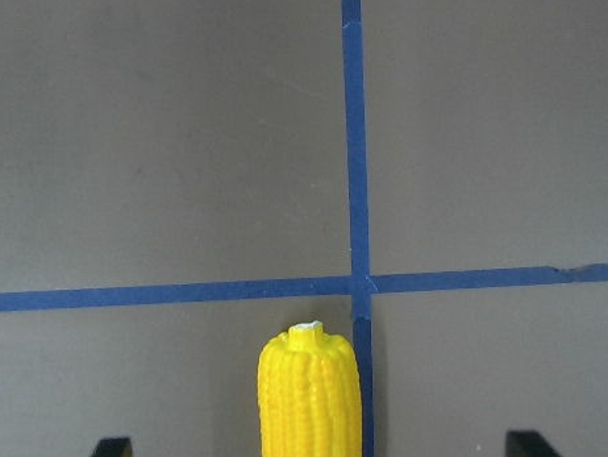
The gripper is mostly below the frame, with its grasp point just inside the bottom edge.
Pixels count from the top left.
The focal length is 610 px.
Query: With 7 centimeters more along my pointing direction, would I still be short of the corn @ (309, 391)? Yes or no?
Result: Yes
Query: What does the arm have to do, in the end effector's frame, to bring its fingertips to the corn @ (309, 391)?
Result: Right by 0.6 centimeters, down by 3.1 centimeters and forward by 12.0 centimeters
